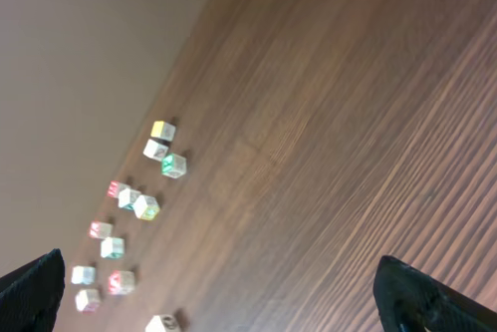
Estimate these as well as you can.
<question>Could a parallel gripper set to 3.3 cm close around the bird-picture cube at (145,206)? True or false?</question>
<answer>False</answer>
